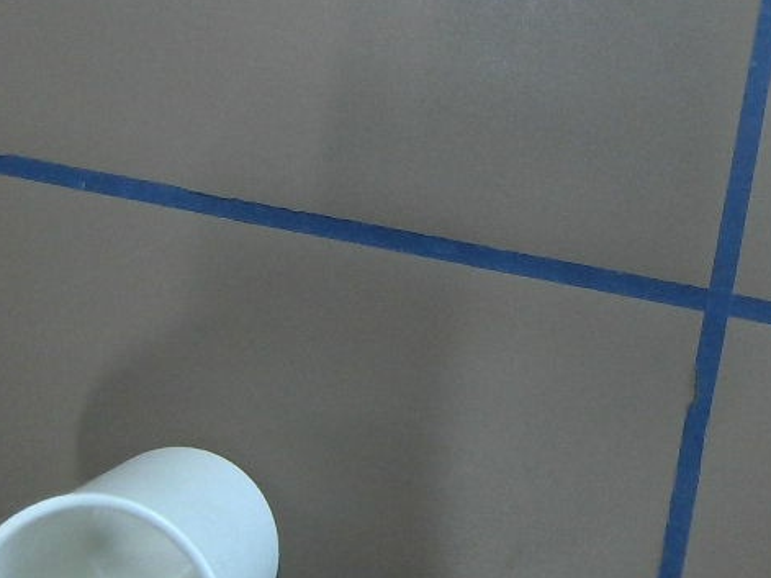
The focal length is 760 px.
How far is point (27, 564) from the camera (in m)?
0.284
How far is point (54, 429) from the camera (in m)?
0.339
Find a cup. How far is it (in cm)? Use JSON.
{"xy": [171, 528], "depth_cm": 25.2}
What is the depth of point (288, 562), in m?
0.330
